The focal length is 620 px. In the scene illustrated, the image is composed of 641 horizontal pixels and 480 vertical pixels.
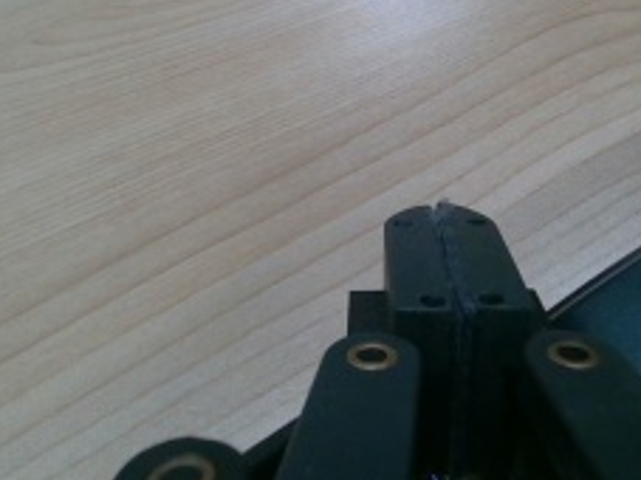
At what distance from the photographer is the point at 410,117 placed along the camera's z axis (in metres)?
0.189

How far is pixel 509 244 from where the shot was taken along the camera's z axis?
6.39 inches

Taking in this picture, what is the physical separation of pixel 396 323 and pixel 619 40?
168 mm

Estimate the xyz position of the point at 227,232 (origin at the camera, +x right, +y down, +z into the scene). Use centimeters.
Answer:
(-2.6, -0.2, 17.4)

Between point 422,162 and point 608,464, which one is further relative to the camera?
point 422,162

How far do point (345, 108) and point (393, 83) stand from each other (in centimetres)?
1.9

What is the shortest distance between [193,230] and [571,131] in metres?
0.116

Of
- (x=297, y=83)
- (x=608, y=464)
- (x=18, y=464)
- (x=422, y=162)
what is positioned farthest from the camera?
(x=297, y=83)

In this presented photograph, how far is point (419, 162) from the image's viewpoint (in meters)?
0.179

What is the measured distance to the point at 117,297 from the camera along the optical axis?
16.6 cm

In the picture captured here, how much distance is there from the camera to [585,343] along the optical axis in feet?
0.243

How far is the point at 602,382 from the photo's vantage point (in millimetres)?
66

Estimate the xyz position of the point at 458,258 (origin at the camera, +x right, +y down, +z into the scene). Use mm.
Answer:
(21, 3, 91)

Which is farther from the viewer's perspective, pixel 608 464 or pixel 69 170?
pixel 69 170

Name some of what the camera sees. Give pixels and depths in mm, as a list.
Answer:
- wooden table [122,97]: 205 mm

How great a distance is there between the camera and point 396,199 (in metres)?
0.174

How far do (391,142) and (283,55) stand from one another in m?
0.053

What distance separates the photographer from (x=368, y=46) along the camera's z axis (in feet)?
0.679
